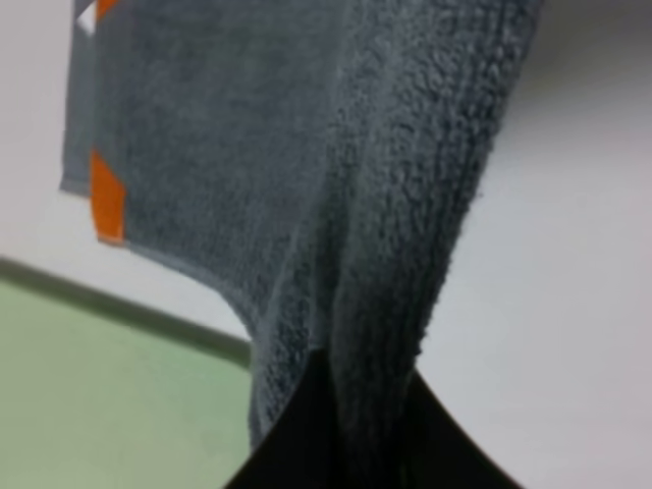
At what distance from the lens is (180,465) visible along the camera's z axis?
354mm

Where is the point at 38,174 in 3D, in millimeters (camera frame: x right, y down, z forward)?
(-153, -35, 334)

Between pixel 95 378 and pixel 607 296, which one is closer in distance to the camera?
pixel 607 296

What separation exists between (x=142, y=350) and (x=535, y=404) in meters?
0.206

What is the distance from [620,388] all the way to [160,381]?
0.233 metres

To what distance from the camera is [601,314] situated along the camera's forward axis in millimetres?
276

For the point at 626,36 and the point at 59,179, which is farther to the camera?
the point at 59,179

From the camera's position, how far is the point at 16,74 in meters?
0.324

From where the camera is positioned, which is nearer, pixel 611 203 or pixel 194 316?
pixel 611 203

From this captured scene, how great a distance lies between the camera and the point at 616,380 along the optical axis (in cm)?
28.0

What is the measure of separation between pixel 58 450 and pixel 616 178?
340 mm

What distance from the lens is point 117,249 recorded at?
0.332 metres

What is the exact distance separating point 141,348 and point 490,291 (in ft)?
0.622

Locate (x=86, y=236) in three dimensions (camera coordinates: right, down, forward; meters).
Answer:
(-0.129, -0.002, 0.336)

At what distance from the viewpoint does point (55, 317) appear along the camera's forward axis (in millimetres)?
353

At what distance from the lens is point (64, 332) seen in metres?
0.354

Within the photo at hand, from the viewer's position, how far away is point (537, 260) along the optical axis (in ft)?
0.910

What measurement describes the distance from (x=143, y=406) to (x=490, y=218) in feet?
0.713

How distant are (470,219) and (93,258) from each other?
0.656 feet

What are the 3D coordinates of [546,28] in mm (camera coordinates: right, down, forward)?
(89, -85, 252)

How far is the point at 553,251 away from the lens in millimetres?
274
